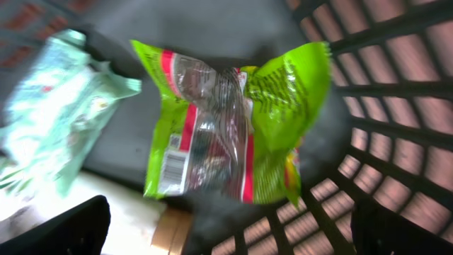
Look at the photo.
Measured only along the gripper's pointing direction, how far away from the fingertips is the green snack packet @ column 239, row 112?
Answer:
9.7 cm
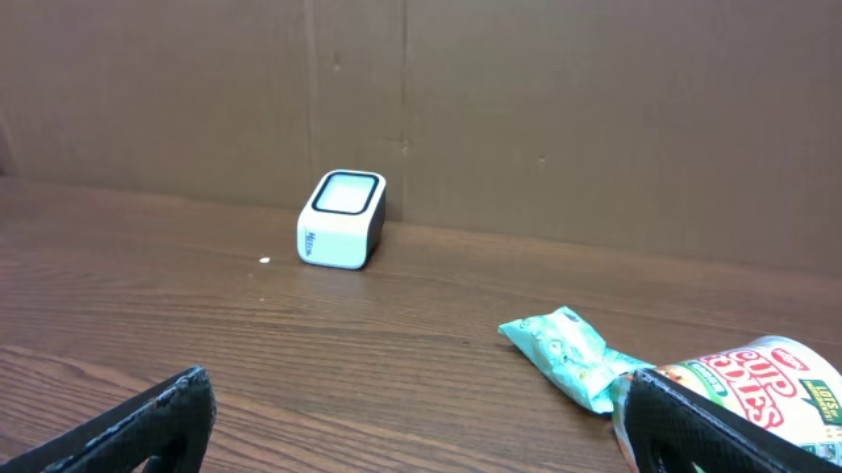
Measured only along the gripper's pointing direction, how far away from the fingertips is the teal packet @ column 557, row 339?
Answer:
21.6 cm
